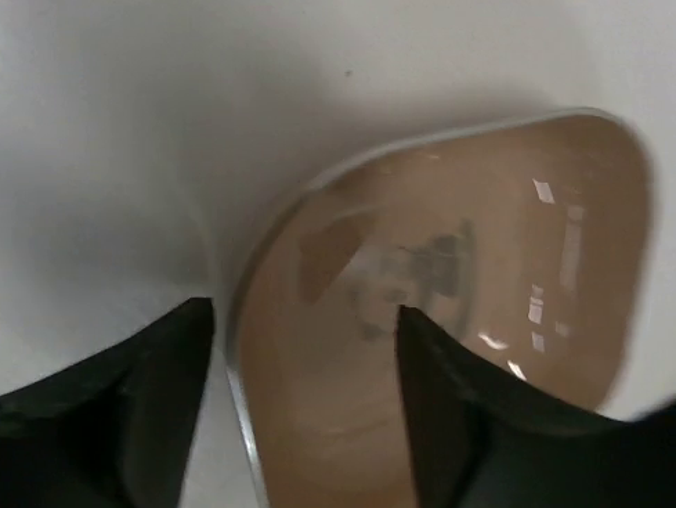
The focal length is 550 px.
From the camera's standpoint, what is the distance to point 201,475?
0.599ft

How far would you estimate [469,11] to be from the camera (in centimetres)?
16.0

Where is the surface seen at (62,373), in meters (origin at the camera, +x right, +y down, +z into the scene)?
(-0.047, 0.020, 0.091)

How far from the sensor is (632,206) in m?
0.17

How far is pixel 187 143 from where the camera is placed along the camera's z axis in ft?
0.46

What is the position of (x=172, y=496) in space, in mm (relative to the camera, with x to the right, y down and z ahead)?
(-36, 52, 115)

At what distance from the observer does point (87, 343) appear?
148mm

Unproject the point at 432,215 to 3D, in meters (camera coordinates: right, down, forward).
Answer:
(0.029, -0.012, 0.171)

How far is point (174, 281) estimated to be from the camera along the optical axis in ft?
0.50

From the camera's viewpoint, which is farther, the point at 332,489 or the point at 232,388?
the point at 332,489

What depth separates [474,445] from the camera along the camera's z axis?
0.07 meters

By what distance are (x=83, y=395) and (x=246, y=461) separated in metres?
0.12

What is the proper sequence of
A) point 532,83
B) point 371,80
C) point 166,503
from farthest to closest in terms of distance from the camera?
point 532,83
point 371,80
point 166,503

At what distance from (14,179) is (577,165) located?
6.25 inches

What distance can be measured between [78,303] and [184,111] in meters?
0.06

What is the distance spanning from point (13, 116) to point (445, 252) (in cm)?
12.7

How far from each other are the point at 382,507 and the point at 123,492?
129 mm

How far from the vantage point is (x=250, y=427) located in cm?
17.0

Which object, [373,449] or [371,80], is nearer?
[371,80]

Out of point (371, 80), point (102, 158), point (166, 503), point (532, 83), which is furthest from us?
point (532, 83)

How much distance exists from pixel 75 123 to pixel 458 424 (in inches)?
4.25

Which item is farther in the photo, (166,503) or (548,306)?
(548,306)

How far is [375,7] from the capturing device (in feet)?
0.48
